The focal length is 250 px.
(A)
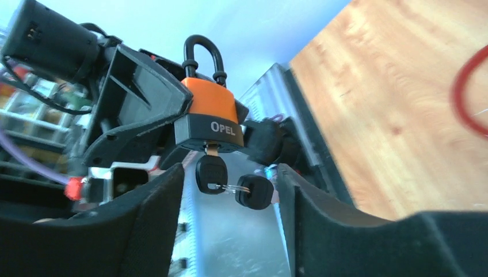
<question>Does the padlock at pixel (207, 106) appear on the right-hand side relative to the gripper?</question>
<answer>no</answer>
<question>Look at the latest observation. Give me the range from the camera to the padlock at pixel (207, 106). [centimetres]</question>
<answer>14.9 centimetres</answer>
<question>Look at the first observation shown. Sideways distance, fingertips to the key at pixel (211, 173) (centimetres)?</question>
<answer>left: 1.2 centimetres</answer>
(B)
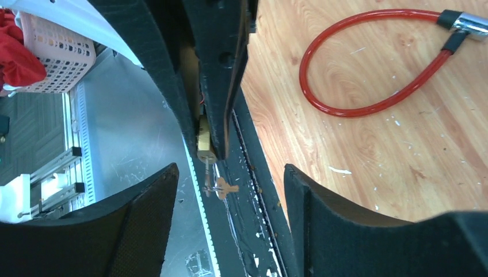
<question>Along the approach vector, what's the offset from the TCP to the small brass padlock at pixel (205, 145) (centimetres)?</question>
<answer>1.6 centimetres</answer>
